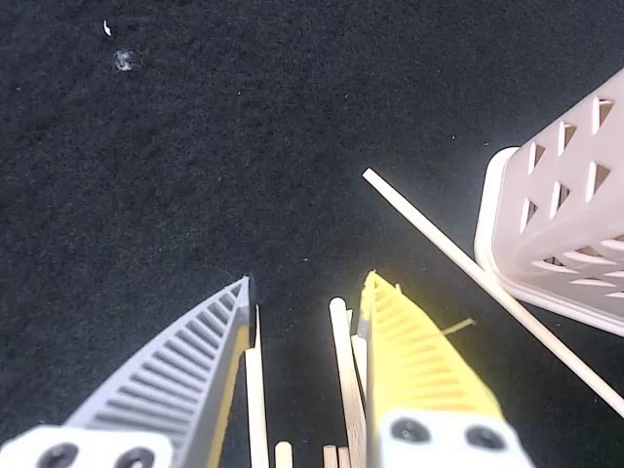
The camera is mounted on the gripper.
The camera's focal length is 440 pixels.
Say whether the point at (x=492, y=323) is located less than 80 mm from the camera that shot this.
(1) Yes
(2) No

2

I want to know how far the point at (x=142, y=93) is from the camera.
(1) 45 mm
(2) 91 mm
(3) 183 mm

3

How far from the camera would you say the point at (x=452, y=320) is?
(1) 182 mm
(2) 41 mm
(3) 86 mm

1

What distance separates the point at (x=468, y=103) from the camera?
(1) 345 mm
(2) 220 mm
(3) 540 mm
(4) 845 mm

2

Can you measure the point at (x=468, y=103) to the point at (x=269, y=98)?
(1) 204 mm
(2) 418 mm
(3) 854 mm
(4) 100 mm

4

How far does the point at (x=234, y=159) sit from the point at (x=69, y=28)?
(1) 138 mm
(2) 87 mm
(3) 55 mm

2

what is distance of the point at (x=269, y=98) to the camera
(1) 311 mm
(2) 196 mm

2

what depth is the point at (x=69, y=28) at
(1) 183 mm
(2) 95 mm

1

